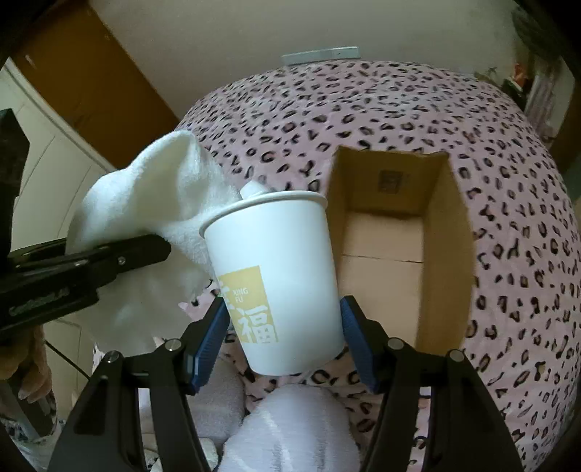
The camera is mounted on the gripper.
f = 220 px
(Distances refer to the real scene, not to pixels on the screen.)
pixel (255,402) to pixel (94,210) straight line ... 14.8 in.
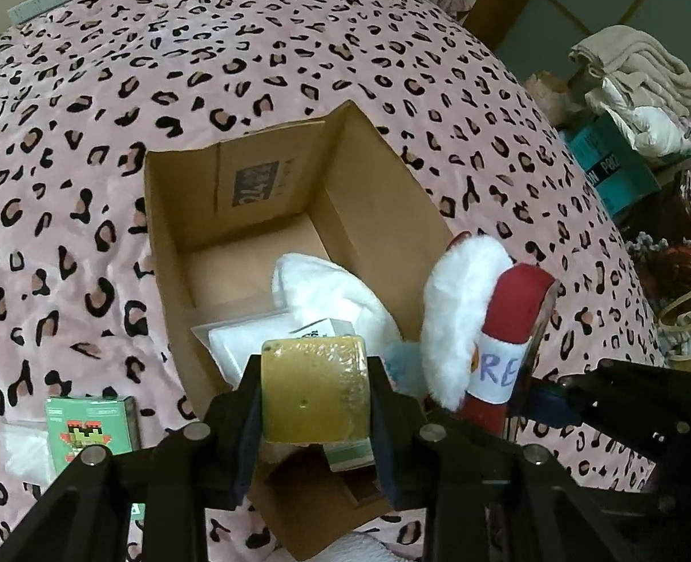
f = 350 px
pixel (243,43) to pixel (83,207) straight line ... 12.8 in.
